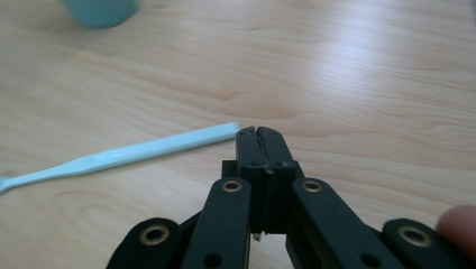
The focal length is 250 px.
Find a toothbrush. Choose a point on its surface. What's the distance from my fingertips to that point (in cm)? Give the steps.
Where the fingertips would meet: pixel (256, 148), depth ≈ 11.2 cm
Toothbrush: pixel (120, 155), depth ≈ 16.7 cm
Ahead = object depth - fingertip depth = 16.7 - 11.2 = 5.5 cm
Right of the fingertips ≈ -8.9 cm
Down from the fingertips ≈ 0.8 cm
Distance = sqrt(ahead^2 + right^2 + down^2) = sqrt(5.5^2 + (-8.9)^2 + 0.8^2) = 10.5 cm
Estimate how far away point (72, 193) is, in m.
0.156
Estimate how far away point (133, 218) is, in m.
0.147
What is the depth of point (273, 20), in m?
0.266
